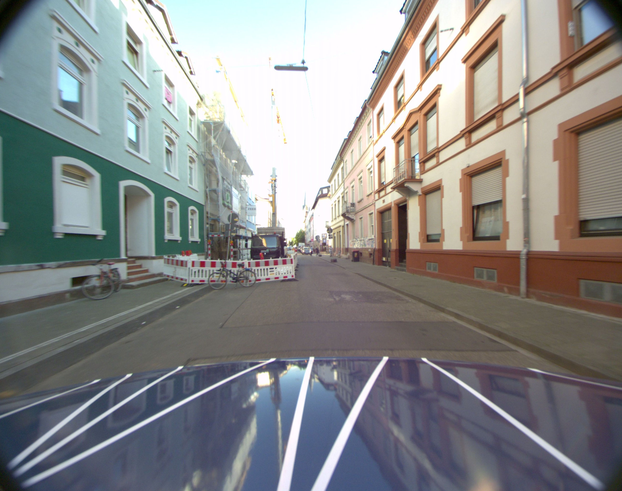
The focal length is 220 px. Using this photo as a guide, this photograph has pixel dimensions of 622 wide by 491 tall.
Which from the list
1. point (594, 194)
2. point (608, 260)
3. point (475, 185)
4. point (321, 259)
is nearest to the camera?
point (608, 260)

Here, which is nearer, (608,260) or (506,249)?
(608,260)

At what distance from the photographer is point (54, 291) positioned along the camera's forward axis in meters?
5.52

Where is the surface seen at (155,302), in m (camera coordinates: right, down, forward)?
(-4.76, 1.65, 6.65)

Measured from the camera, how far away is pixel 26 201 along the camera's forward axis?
499cm

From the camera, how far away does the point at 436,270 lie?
8.99m

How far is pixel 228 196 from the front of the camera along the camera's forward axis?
55.4 ft

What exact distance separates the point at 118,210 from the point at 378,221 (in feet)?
45.2

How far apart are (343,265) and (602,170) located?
14309 mm

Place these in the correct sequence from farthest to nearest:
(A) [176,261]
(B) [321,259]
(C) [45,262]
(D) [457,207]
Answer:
1. (B) [321,259]
2. (A) [176,261]
3. (D) [457,207]
4. (C) [45,262]

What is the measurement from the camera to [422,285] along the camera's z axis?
8.40 m

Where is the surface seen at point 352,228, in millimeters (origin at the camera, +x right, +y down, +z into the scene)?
(4143, -2011, 22256)

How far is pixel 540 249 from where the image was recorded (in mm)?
5192

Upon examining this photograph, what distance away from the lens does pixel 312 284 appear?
9676 millimetres

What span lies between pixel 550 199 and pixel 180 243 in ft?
46.3

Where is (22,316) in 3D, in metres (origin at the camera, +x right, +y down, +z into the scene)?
(-6.41, 1.51, 4.84)

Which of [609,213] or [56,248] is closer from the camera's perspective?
[609,213]

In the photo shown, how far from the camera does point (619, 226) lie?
4.26 metres

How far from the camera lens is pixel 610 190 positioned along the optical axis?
4.16 metres

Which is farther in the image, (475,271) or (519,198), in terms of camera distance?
(475,271)

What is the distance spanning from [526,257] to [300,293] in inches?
250

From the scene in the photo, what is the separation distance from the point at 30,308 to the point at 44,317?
0.34 m

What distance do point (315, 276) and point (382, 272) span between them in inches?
158
